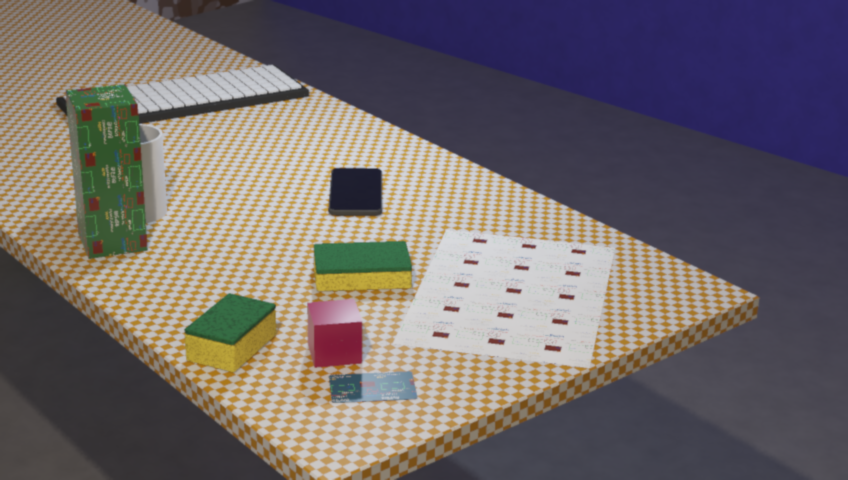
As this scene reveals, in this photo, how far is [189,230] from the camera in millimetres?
1790

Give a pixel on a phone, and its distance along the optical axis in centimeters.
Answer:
[355,192], 188.6 centimeters

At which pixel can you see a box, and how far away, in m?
(107, 170), 1.675 m

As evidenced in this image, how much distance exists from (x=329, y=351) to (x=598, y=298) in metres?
0.339

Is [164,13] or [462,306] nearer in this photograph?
[462,306]

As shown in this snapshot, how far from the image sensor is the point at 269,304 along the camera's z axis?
1538 mm

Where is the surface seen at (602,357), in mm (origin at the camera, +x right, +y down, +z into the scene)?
(188, 124, 1527)

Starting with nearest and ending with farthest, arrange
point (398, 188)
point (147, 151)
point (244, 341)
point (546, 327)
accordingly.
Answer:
point (244, 341) < point (546, 327) < point (147, 151) < point (398, 188)

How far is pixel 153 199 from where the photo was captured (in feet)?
5.905

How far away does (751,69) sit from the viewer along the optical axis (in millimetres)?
3902

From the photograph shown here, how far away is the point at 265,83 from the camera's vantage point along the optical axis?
2.238 meters

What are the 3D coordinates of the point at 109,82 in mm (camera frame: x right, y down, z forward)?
(-495, -248, 2278)

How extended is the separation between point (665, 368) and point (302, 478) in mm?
1655

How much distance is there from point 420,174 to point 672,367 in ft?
3.619

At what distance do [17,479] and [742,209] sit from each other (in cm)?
191.8

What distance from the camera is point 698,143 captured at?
157.39 inches

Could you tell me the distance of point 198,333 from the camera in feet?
4.854

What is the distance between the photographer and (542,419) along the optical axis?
270.4 centimetres

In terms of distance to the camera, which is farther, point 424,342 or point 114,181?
point 114,181
